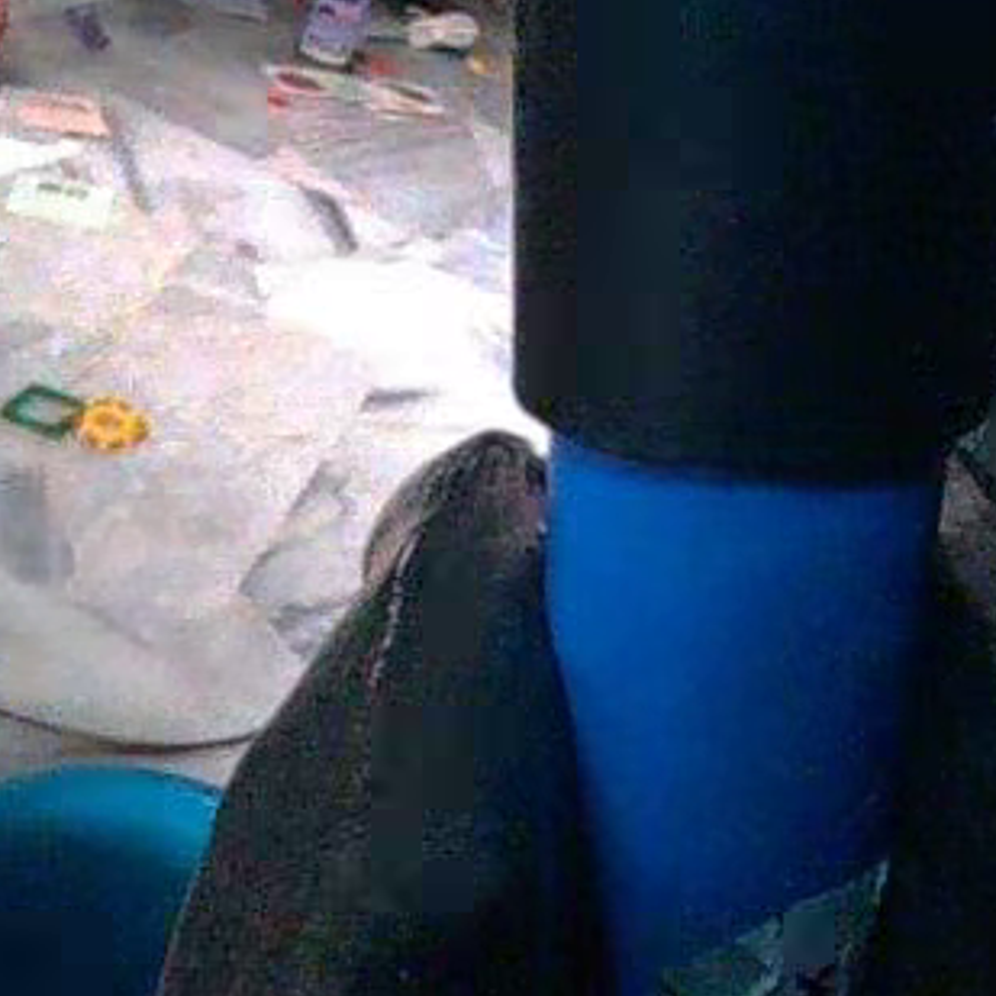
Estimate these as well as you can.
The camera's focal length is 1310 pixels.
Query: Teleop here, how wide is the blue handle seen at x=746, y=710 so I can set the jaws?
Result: Approx. 1.7 centimetres
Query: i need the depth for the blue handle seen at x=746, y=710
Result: Approx. 6.5 centimetres
